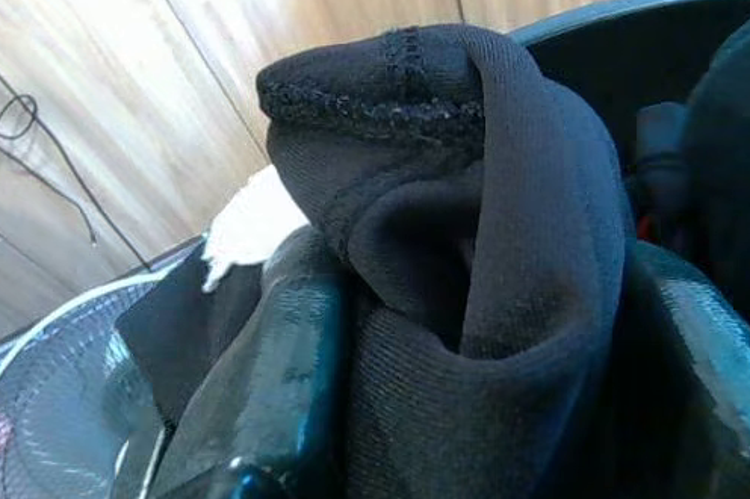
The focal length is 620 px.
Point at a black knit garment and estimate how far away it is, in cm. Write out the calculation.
Pixel: (451, 173)
Opposite edges: (356, 313), (622, 261)
Size in pixels = sqrt((622 - 356)^2 + (313 - 261)^2) = 271 px
True size: about 3.2 cm
Distance = focal length * true size / size in pixels = 620 * 3.2 / 271 = 7.3 cm
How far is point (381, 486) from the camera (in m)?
0.062
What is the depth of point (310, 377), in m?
0.064
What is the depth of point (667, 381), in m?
0.065
